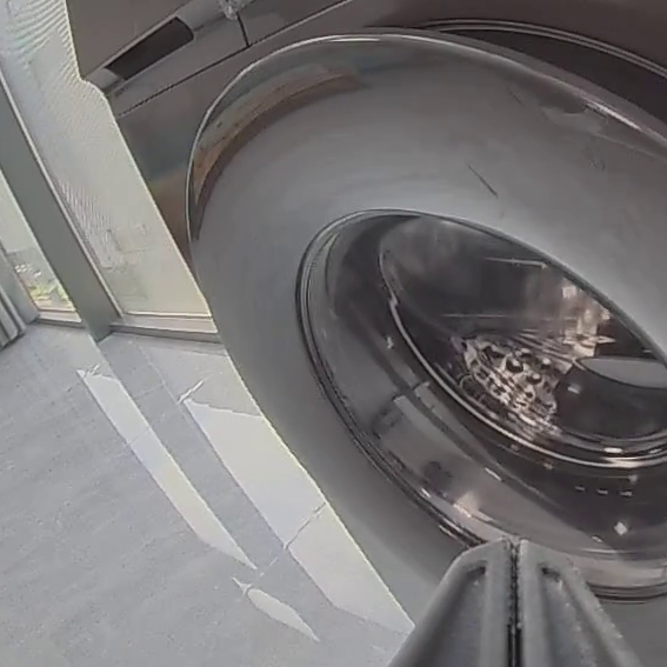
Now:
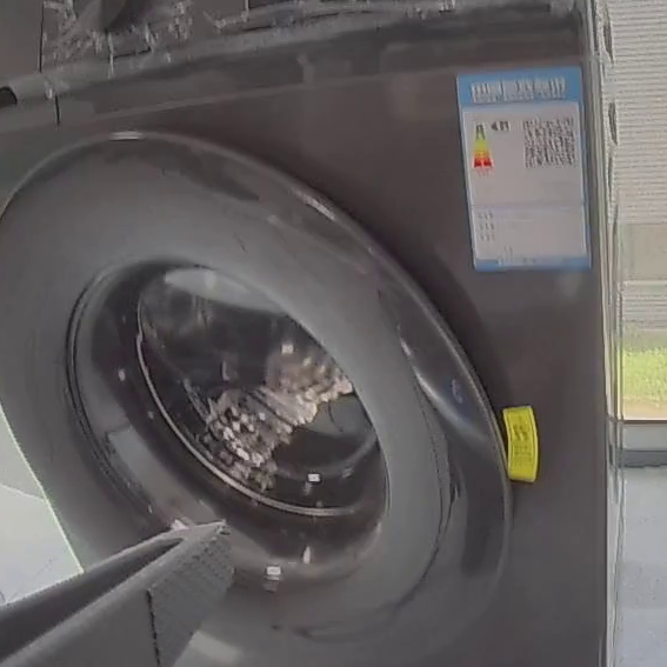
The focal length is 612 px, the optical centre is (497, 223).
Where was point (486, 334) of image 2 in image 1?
out of view
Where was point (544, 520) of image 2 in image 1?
out of view
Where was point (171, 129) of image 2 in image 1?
[396, 16]
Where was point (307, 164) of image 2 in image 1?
[610, 22]
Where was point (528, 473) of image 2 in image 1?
out of view
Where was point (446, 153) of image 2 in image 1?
out of view
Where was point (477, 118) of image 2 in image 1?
out of view
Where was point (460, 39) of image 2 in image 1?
out of view
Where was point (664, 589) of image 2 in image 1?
out of view
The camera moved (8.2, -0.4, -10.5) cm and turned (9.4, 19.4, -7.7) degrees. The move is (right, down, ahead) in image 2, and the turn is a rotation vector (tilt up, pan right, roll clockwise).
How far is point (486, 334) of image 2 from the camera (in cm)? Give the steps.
Same point in image 1: out of view, so can't triangulate
Depth by eye: about 35.9 cm
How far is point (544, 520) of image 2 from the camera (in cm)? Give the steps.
Same point in image 1: out of view, so can't triangulate
Depth by eye: about 38.9 cm
